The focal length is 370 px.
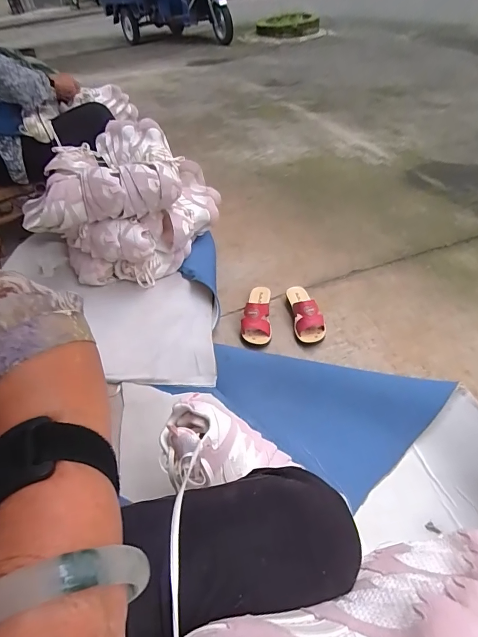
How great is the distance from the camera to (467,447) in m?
0.768

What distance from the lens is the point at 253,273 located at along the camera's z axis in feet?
4.169

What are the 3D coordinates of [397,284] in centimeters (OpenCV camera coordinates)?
(51.9, -11.3, 122.4)

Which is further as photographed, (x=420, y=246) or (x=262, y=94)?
(x=262, y=94)

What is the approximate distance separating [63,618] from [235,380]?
2.682ft

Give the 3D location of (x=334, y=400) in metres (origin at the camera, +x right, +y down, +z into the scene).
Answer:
(0.224, 0.194, 0.881)

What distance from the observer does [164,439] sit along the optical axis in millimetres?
623

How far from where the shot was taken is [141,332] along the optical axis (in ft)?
3.621

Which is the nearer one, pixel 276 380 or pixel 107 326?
pixel 276 380

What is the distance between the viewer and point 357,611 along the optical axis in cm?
28.0

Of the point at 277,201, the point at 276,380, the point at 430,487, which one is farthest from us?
the point at 277,201

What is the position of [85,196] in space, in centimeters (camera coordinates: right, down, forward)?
(-42.0, -33.5, 102.3)

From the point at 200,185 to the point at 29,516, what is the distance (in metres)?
1.246

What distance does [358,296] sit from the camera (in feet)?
3.859

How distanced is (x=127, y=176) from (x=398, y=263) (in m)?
0.917

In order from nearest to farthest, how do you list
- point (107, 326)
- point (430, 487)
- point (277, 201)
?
point (430, 487)
point (107, 326)
point (277, 201)

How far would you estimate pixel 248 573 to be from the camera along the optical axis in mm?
281

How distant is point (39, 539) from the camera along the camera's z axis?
138 millimetres

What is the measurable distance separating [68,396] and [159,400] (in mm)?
787

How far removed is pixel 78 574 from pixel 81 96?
1.517 m

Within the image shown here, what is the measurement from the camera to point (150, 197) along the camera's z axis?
1058 mm

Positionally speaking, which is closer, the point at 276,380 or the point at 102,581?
the point at 102,581

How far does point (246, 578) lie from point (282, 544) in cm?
3.5
